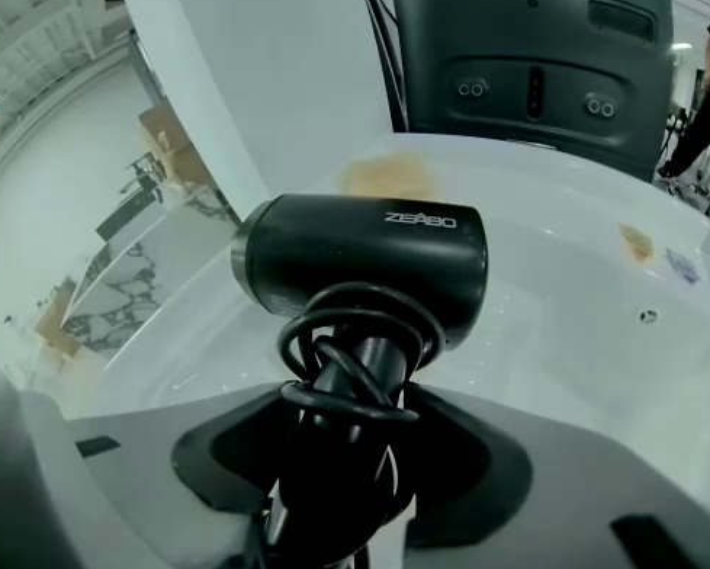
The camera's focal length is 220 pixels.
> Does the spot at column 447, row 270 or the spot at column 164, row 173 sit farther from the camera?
That's the spot at column 164, row 173.
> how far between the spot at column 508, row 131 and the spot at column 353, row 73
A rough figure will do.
It comes to 298 millimeters.
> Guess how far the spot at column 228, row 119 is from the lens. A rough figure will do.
Depth: 156 millimeters.
